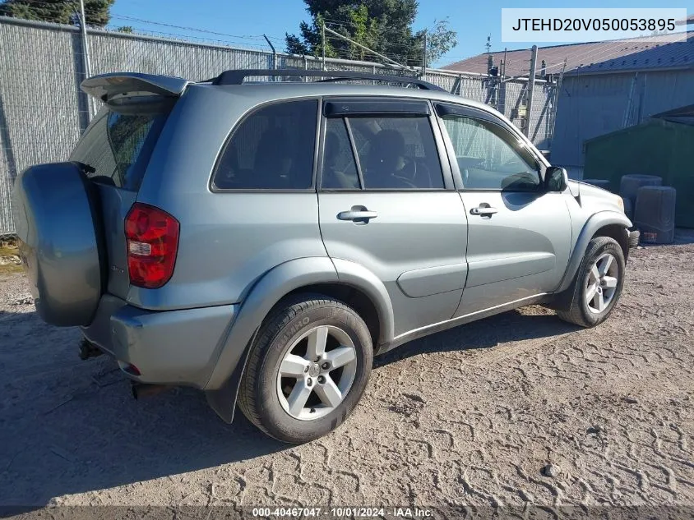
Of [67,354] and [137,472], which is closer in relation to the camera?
[137,472]

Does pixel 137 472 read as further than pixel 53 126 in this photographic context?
No

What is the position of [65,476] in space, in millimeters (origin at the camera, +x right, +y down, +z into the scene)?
(-1396, 1076, 3021)

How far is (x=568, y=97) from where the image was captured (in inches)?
829

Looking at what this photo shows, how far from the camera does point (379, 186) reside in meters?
3.50

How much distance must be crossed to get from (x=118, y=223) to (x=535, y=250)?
2.81 m

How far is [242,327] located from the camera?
293cm

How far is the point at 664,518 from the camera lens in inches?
107

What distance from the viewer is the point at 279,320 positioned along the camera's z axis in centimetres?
304

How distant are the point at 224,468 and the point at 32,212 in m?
1.58

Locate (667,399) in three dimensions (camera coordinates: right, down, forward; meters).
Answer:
(1.99, 0.87, 3.79)

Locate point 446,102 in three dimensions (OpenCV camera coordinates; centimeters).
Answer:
(65, -102, 394)

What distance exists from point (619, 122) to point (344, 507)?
20.0m

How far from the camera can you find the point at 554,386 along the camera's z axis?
3966mm

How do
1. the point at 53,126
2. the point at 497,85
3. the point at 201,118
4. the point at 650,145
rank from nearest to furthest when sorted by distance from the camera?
the point at 201,118
the point at 53,126
the point at 650,145
the point at 497,85

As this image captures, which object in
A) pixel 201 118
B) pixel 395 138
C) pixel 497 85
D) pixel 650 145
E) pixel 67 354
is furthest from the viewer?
pixel 497 85

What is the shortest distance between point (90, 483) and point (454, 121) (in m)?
2.99

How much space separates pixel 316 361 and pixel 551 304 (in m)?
2.37

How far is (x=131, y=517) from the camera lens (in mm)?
2738

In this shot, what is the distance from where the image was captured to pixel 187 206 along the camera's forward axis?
2775 mm

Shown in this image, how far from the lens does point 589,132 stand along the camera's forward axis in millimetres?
20427

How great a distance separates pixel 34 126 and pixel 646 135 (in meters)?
8.83

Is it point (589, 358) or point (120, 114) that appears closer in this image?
point (120, 114)
